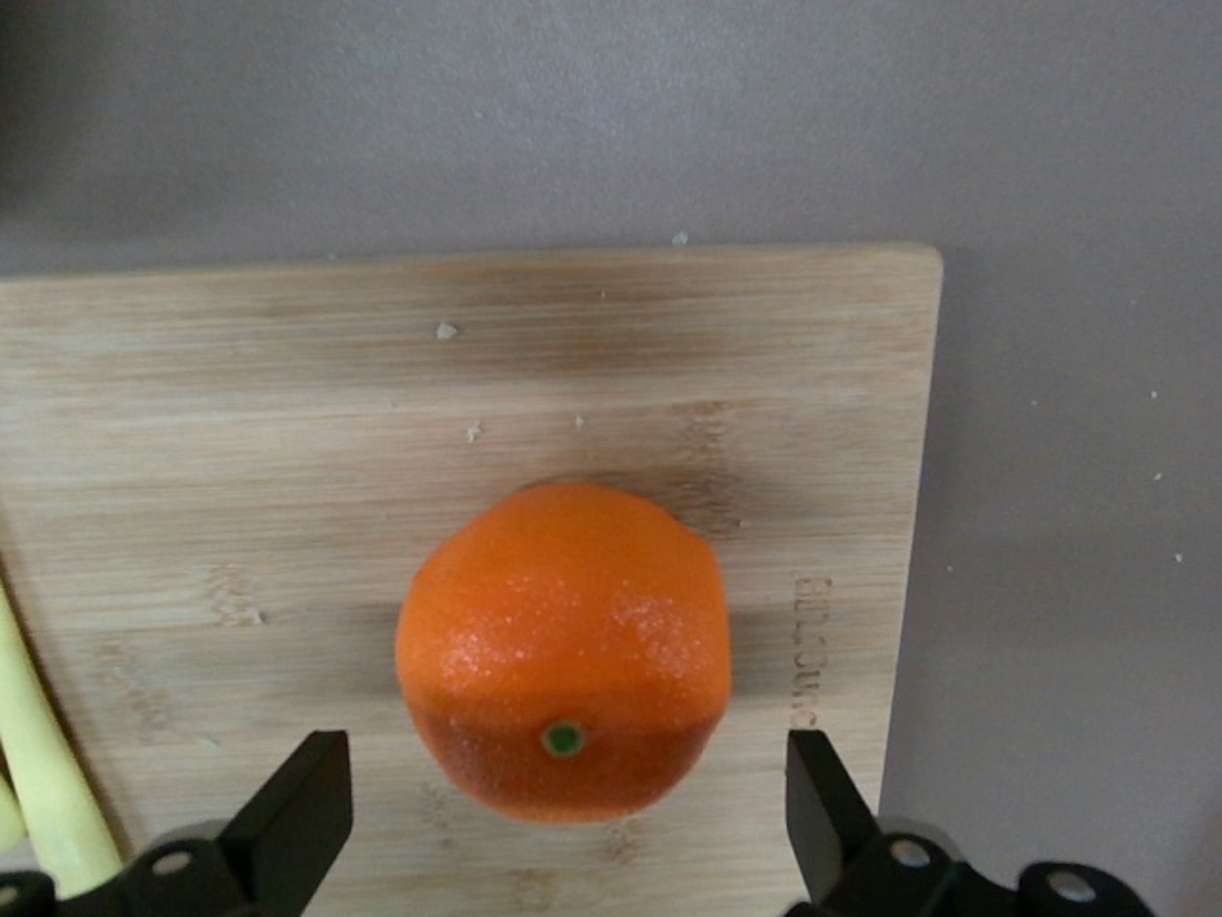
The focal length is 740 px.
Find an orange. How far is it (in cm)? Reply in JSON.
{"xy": [562, 644], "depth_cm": 13.7}
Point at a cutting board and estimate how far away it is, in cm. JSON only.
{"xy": [239, 447], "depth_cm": 17.6}
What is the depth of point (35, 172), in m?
0.165
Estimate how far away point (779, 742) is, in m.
0.215
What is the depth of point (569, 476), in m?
0.182
